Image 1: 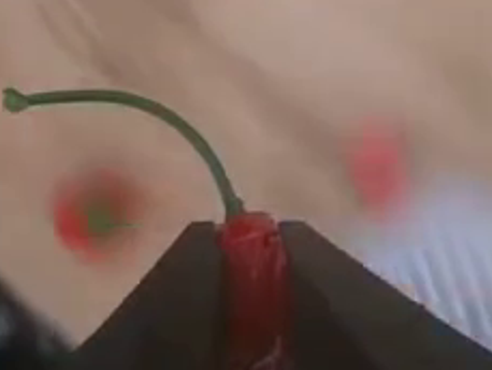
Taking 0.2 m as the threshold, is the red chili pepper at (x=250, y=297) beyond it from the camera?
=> No.
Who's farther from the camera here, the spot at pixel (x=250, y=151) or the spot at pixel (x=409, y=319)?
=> The spot at pixel (x=250, y=151).
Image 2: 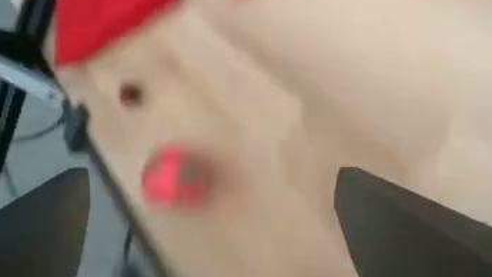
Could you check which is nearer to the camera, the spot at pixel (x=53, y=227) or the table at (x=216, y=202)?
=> The spot at pixel (x=53, y=227).
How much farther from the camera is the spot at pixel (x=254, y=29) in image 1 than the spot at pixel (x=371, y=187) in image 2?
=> 0.198 m.
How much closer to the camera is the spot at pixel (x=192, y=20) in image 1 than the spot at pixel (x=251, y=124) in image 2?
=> 0.048 m.
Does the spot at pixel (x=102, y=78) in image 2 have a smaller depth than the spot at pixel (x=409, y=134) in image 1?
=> No.
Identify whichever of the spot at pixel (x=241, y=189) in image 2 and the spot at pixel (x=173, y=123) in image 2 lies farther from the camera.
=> The spot at pixel (x=173, y=123) in image 2.
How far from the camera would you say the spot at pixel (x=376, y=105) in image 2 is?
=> 0.287 m.
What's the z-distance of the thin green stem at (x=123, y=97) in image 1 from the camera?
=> 0.331 m.
